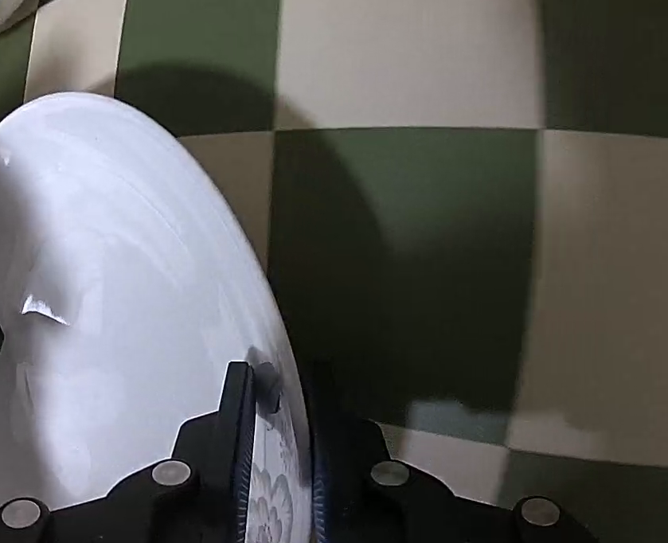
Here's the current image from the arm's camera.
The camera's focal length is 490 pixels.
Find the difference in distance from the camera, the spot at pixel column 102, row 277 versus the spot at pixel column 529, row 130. 1.9 in
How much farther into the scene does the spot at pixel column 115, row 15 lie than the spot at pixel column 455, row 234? 1.4 in
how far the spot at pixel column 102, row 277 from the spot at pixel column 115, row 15 3.8 in
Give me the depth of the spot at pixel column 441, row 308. 4.7 in
